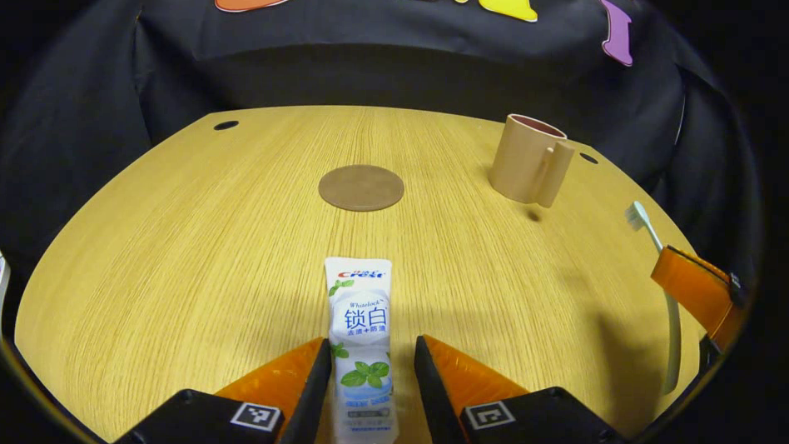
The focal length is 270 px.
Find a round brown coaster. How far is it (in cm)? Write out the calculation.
Pixel: (358, 187)
Opposite edges: (319, 187), (404, 187)
Size in the image = 404 - 319 = 85 px
True size ~ 9.0 cm
Distance = focal length * true size / size in the image = 270 * 9.0 / 85 = 28.6 cm
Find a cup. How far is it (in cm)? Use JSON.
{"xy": [532, 160], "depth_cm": 23.5}
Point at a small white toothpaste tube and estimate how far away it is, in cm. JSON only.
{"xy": [358, 276], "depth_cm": 17.8}
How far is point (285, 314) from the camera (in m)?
0.165
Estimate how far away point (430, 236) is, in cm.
23.0
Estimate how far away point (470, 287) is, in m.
0.190
